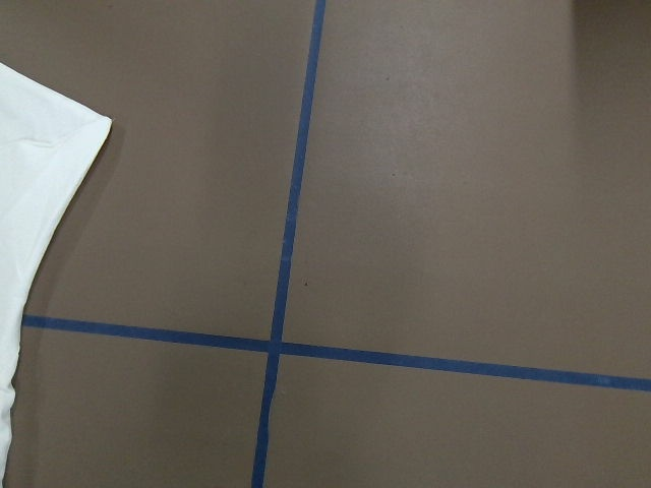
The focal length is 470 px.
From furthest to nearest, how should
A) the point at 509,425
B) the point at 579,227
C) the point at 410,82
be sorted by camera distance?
1. the point at 410,82
2. the point at 579,227
3. the point at 509,425

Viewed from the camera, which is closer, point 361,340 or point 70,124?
point 361,340

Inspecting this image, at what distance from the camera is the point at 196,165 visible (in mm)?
443

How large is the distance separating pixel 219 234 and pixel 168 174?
7.7 cm

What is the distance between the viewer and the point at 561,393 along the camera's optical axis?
1.291 ft

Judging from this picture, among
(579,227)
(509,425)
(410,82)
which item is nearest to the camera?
(509,425)

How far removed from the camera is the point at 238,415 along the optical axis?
396mm

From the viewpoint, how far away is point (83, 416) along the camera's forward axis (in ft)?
1.308

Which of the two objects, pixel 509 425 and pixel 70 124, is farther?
pixel 70 124

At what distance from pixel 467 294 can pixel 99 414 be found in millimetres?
332

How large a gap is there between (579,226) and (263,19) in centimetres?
36.2

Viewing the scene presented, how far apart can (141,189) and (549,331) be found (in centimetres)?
38.7

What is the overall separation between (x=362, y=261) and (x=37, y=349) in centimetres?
29.6

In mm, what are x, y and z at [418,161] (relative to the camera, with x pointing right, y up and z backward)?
(86, 76, -439)

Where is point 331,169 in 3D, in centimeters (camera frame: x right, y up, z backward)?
(0.4, 6.8, -43.9)

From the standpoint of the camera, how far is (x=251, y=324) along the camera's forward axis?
412 mm

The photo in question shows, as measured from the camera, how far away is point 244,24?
1.552 feet

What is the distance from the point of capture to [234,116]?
0.453 m

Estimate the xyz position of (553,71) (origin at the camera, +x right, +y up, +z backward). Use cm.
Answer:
(21.9, 16.5, -45.4)

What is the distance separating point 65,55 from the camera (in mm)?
471

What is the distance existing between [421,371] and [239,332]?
160 millimetres

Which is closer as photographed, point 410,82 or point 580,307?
point 580,307

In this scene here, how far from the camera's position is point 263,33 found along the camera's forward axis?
471 mm
